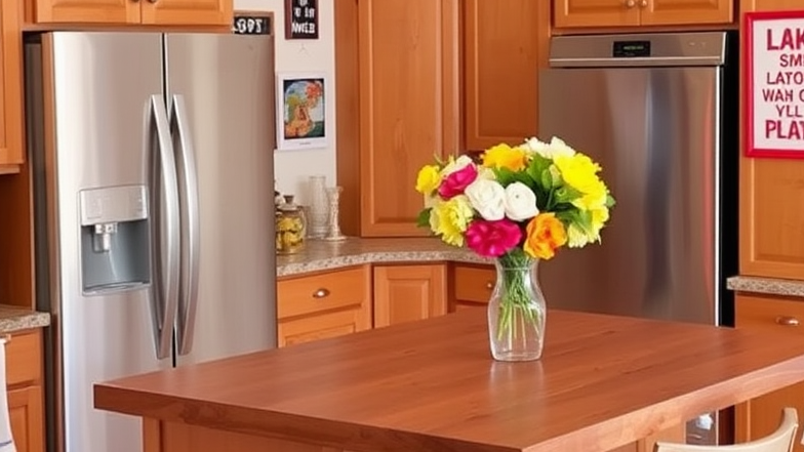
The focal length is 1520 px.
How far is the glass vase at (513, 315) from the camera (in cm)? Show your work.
Edges: (516, 255), (516, 362)
True span ~ 23.1 cm
Span in pixels = 362 - 255 = 107 px
Depth = focal length * true span / span in pixels = 1520 * 23.1 / 107 = 328.1 cm
